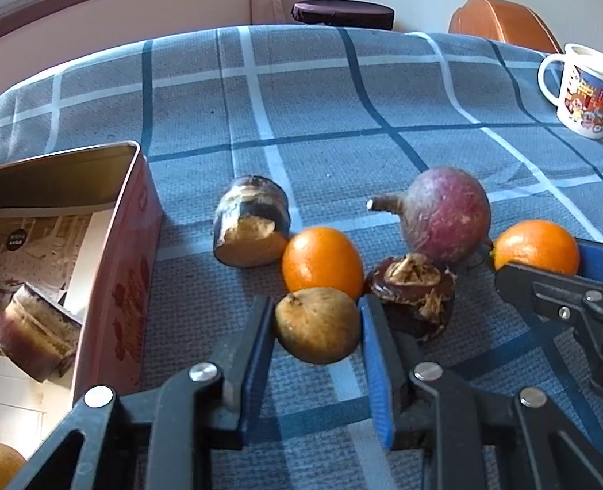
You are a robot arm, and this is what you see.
When pixel (491, 167) and pixel (431, 379) are compared by distance to the camera, the closer is pixel (431, 379).
The range from the camera to pixel (27, 337) is 0.111 m.
The z-distance from the camera to pixel (176, 256) is 0.188 m.
The distance of pixel (27, 337) from pixel (176, 256) is about 0.096 m.
By my estimate, pixel (231, 153) is 0.259 m from the camera.
The z-distance from the camera to pixel (223, 406) is 0.076 m.
From the lens, pixel (275, 38) is about 0.315 m away.
